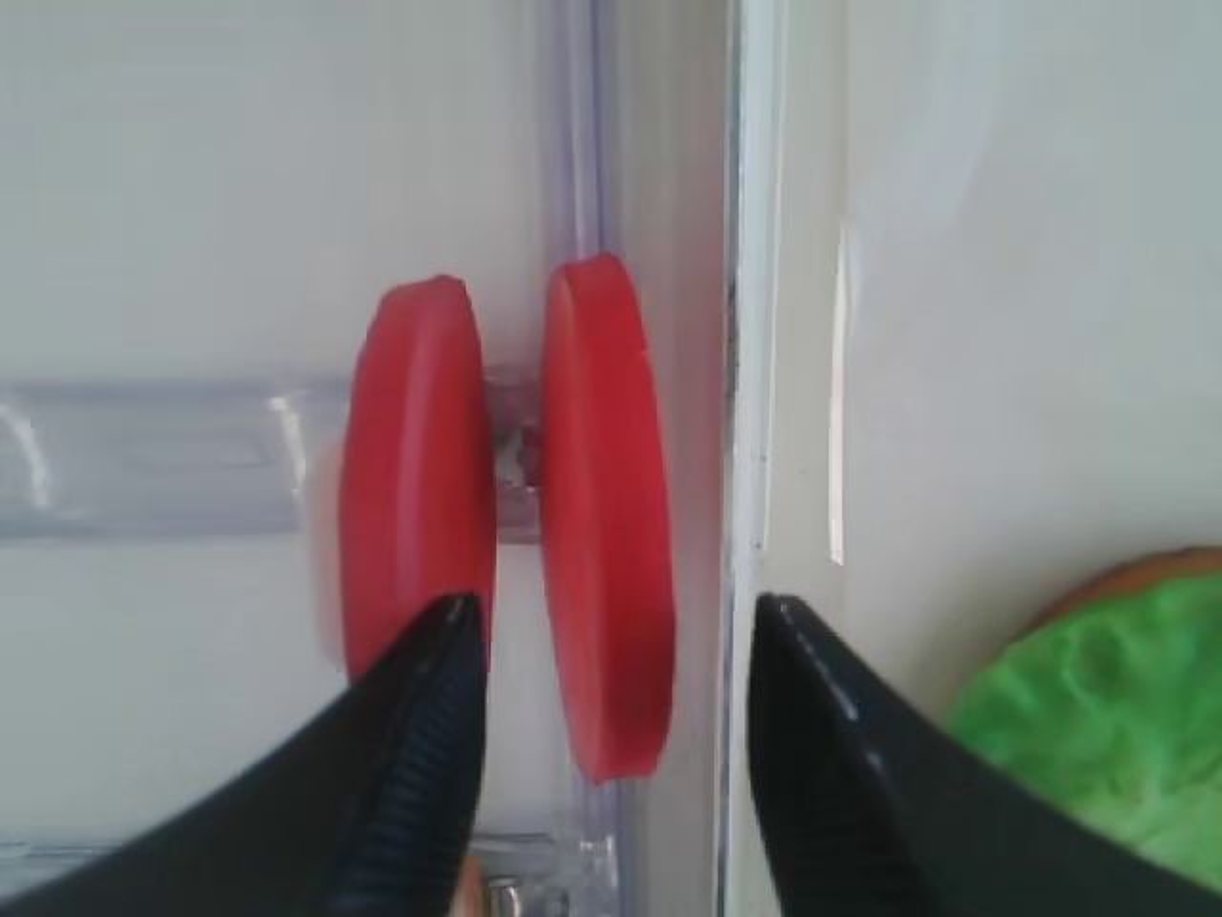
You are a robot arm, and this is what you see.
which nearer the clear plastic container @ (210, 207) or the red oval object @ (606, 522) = red oval object
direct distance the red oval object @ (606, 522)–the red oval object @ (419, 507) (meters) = 0.023
